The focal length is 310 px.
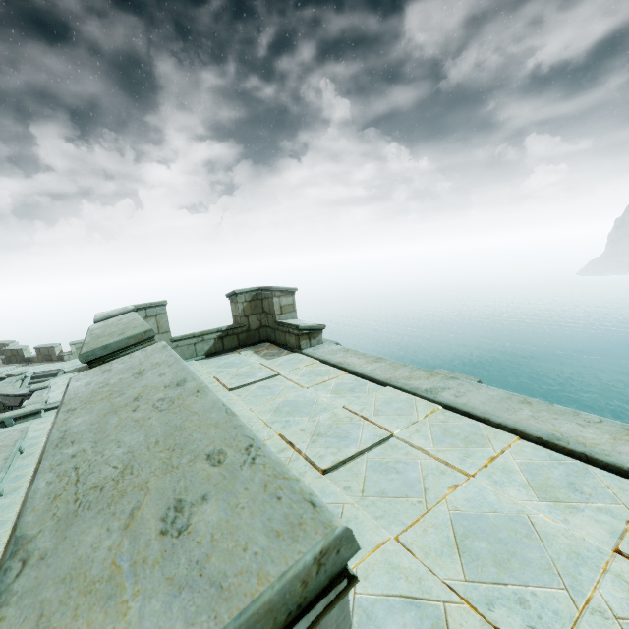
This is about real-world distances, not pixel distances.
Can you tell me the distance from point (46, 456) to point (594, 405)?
244 feet

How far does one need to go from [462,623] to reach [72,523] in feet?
6.17

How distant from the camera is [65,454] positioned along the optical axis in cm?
113

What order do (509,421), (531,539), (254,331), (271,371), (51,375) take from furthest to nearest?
1. (51,375)
2. (254,331)
3. (271,371)
4. (509,421)
5. (531,539)

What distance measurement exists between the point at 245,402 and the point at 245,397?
0.57 ft

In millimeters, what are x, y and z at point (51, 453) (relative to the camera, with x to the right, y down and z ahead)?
(-971, 513, 1161)

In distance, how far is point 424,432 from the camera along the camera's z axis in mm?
3281

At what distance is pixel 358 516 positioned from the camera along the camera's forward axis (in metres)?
2.30

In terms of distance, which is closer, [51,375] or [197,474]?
[197,474]

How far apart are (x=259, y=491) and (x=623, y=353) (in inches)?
4145

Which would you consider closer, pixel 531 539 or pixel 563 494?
pixel 531 539

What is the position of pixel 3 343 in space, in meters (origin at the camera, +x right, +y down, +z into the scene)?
(-32.11, 2.99, 32.47)

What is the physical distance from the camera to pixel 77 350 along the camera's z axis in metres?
28.1

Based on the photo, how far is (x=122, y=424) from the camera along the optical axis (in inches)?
48.7

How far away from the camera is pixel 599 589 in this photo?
1667mm

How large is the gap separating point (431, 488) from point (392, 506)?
1.24 ft

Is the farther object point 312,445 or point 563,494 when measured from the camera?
point 312,445

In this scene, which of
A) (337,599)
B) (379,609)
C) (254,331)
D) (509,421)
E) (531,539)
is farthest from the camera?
(254,331)

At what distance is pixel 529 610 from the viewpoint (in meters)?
1.62

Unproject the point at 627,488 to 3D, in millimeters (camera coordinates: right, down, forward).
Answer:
(2315, 1290, 2326)

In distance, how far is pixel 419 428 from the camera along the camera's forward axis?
3379 mm

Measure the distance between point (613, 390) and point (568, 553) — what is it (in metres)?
76.8

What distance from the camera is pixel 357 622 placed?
164cm
